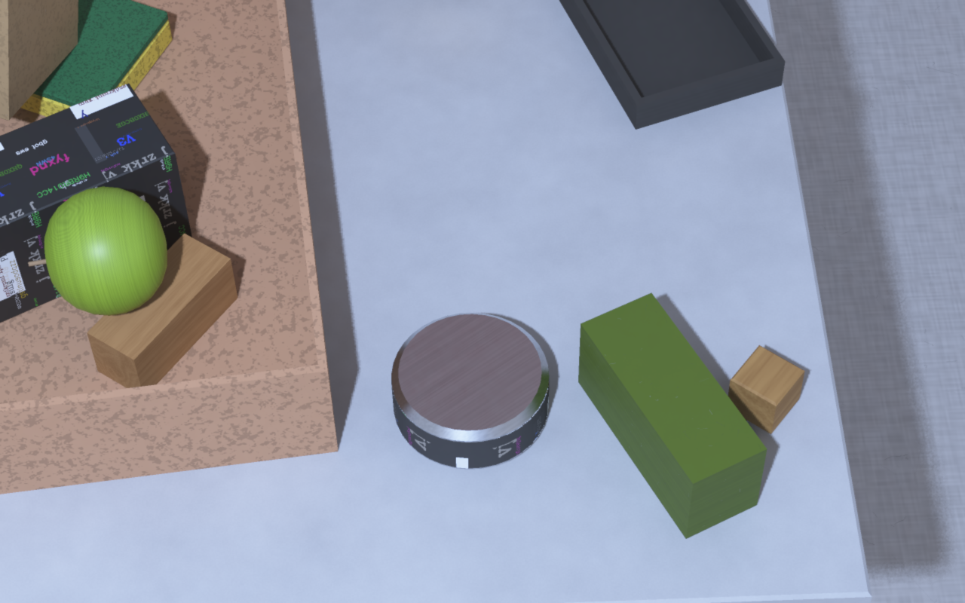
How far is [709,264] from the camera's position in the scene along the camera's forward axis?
1.163 metres

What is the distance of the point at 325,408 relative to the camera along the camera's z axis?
1.054 m

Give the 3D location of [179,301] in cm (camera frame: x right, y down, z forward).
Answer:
(-16.6, 0.0, 110.3)

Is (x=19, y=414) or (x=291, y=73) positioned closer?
(x=19, y=414)

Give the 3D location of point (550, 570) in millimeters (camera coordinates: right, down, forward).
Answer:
(35, 139, 1041)

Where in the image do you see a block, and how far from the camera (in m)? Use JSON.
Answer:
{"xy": [670, 415], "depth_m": 1.034}

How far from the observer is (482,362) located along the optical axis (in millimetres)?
1079

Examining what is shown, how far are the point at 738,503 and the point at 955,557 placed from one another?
2.856ft

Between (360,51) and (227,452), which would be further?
(360,51)

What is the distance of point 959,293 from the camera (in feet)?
6.703

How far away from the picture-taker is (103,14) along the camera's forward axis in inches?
49.45

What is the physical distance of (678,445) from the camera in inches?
40.24

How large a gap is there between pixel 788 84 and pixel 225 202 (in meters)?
1.157

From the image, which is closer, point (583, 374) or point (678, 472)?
point (678, 472)

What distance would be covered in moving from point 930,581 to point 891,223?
428mm

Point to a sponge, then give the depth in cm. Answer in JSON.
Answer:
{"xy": [104, 53], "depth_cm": 123.5}

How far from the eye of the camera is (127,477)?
3.538 feet

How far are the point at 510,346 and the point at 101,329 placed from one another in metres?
0.222

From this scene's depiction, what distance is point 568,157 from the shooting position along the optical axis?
1.215 meters
